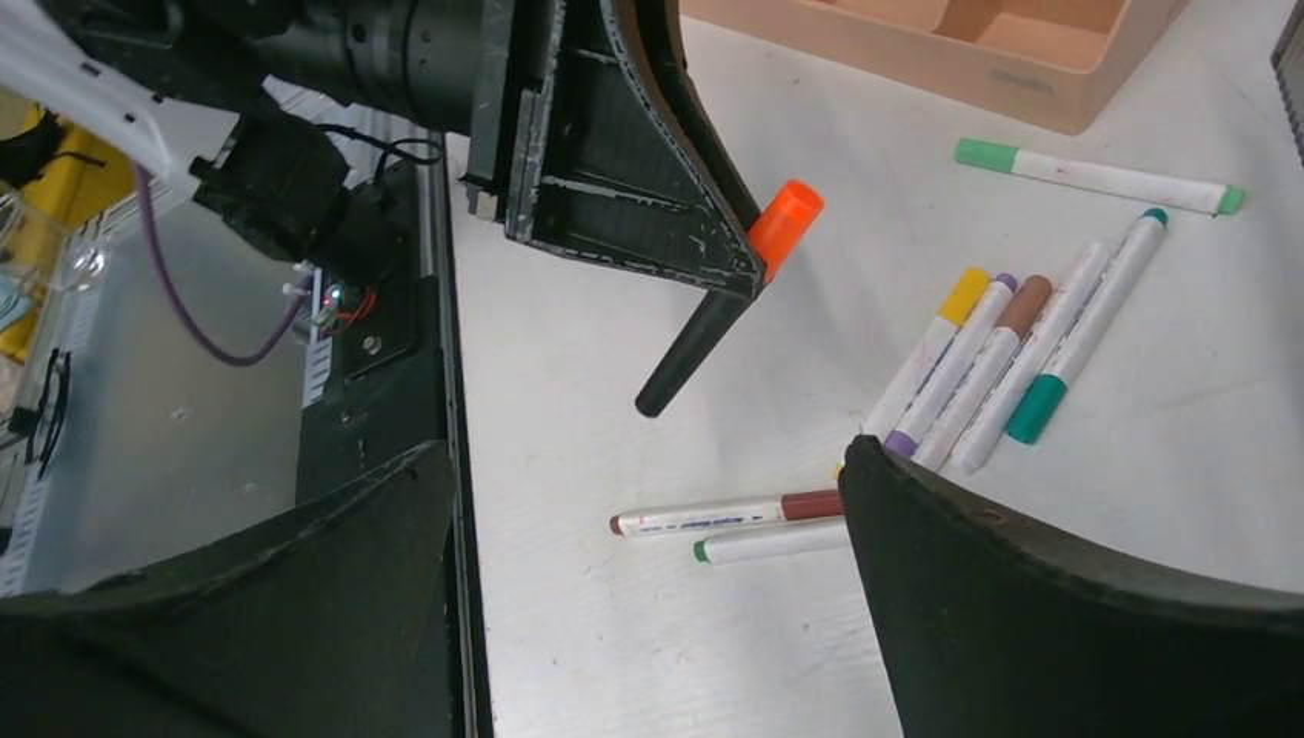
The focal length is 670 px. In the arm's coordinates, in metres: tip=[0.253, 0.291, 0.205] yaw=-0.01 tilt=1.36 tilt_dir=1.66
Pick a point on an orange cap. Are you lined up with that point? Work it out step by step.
Orange cap: at (785, 222)
Spot straight below the gripper: (821, 577)
Error right in the picture ≈ 0.028 m (as if seen from straight overhead; perspective puts the point's pixel left of the landing spot)
Error up in the picture ≈ 0.091 m
Picture right, in the arm's axes = (cos(yaw), sin(yaw)) = (cos(-0.01), sin(-0.01)) = (1.000, -0.010)
Picture up, in the arm's axes = (-sin(yaw), cos(yaw)) = (0.010, 1.000)
Move = error right · picture right + error up · picture up = 0.028 · (1.000, -0.010) + 0.091 · (0.010, 1.000) = (0.029, 0.091) m
Goal = tip + move = (0.253, 0.291) + (0.029, 0.091) = (0.282, 0.382) m
Distance to move = √(0.029² + 0.091²) = 0.096 m
Lined up (within 0.02 m)? 0.096 ≥ 0.02, so no
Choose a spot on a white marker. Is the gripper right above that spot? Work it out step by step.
White marker: at (980, 437)
Spot straight below the gripper: (821, 577)
Error right in the picture ≈ 0.077 m
Error up in the picture ≈ 0.053 m
Picture right, in the arm's axes = (cos(yaw), sin(yaw)) = (cos(-0.01), sin(-0.01)) = (1.000, -0.010)
Picture up, in the arm's axes = (-sin(yaw), cos(yaw)) = (0.010, 1.000)
Move = error right · picture right + error up · picture up = 0.077 · (1.000, -0.010) + 0.053 · (0.010, 1.000) = (0.078, 0.052) m
Goal = tip + move = (0.253, 0.291) + (0.078, 0.052) = (0.331, 0.343) m
Distance to move = √(0.078² + 0.052²) = 0.094 m
Lined up (within 0.02 m)? 0.094 ≥ 0.02, so no
